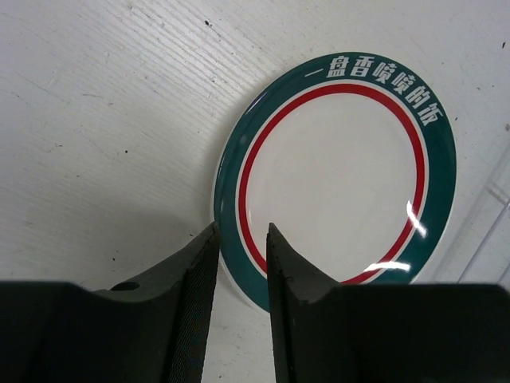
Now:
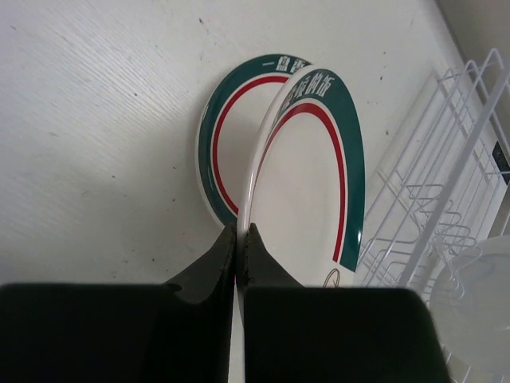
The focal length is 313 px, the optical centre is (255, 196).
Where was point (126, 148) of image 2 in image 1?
[123, 223]
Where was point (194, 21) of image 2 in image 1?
[196, 27]
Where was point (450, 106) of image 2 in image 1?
out of view
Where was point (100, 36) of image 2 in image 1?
[63, 82]
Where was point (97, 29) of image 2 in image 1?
[58, 73]
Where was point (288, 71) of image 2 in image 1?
[347, 74]
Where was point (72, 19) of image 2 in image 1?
[21, 66]
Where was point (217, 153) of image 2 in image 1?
[248, 207]
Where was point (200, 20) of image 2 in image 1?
[206, 22]
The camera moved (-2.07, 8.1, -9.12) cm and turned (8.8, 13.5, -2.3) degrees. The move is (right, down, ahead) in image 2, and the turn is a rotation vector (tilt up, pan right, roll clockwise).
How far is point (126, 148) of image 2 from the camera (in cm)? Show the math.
In image 1: (123, 223)
Lens distortion: small
Corrected for the turn = (123, 223) rotated by (-8.8, -13.5, 2.3) degrees = (17, 272)
Disparity in y = 272 − 148 = 124 px
Pixels from centre = 272 − 196 = 76 px
Depth = (focal length × move down − pixels from centre × move ahead) / disparity = (313 × 8.1 − 76 × (-9.12)) / 124 = (2535.3 − (-693.12)) / 124 = 3228.42 / 124 = 26.0 cm
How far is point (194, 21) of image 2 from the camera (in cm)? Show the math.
In image 1: (196, 27)
Lens distortion: small
Corrected for the turn = (196, 27) rotated by (-8.8, -13.5, 2.3) degrees = (128, 72)
Disparity in x = 128 − 194 = -66 px
Pixels from centre = 128 − 255 = -127 px
Depth = (focal length × move right − pixels from centre × move ahead) / disparity = (313 × (-2.07) − (-127) × (-9.12)) / (-66) = (-647.91 − 1158.24) / (-66) = -1806.15 / (-66) = 27.4 cm
